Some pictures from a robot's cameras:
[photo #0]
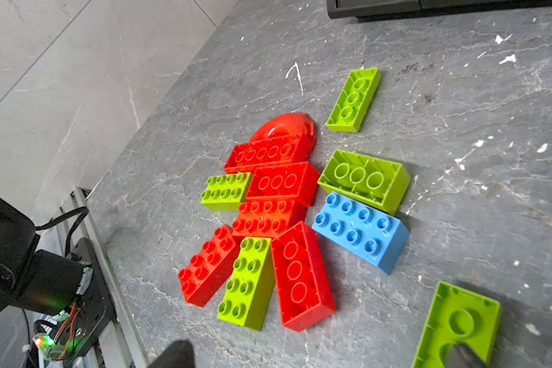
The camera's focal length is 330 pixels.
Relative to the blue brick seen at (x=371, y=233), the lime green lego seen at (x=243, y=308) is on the left in the image.
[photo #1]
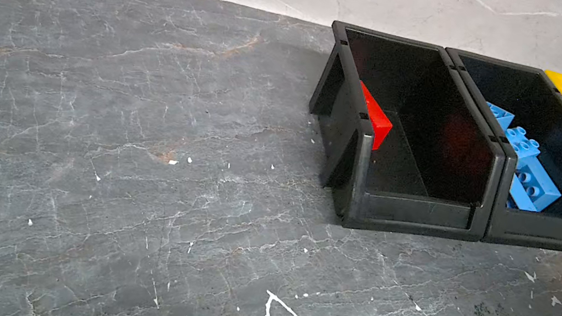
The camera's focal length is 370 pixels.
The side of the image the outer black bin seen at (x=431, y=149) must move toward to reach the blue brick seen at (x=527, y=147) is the right.
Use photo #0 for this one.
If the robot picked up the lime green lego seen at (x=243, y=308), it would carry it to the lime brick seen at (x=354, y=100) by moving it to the right in the frame.
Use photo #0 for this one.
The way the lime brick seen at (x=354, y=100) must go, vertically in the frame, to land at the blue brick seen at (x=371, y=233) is down.
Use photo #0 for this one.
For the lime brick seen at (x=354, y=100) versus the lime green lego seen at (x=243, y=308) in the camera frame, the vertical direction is up.
